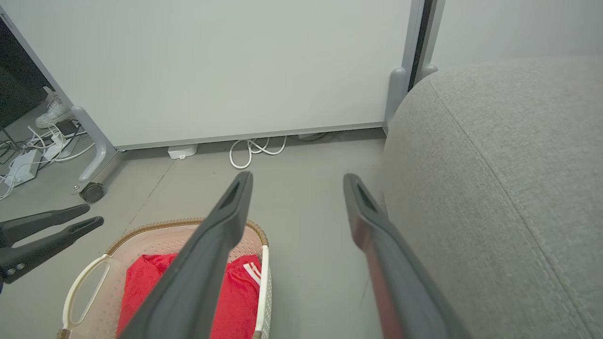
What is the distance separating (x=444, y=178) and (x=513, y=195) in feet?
0.216

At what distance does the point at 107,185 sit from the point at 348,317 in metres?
0.840

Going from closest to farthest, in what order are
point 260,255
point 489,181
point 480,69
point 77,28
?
1. point 489,181
2. point 480,69
3. point 260,255
4. point 77,28

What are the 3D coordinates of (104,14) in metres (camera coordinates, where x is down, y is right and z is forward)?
(-0.356, -0.454, 0.508)

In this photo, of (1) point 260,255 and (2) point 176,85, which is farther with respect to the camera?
(2) point 176,85

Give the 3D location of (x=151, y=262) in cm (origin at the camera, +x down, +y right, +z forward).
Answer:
(18.2, -28.4, 43.2)

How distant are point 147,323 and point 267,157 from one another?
72.0cm

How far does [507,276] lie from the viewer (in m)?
0.149

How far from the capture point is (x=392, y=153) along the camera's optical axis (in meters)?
0.395

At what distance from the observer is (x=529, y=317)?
13.0 cm

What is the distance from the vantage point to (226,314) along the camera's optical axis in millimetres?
348

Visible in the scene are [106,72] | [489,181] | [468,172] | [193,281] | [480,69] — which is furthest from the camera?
[106,72]

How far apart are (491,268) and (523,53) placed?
0.678 metres

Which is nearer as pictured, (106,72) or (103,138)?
(106,72)

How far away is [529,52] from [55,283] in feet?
4.280

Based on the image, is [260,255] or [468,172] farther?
[260,255]

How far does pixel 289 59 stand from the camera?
1.899ft

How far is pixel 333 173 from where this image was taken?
0.682 meters

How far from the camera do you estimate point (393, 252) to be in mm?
66

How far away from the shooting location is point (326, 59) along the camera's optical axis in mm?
578

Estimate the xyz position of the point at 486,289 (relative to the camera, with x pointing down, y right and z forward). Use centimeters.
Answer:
(8.9, 13.6, 16.0)

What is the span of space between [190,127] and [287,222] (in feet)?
1.443

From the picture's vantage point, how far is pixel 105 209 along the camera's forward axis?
677 millimetres
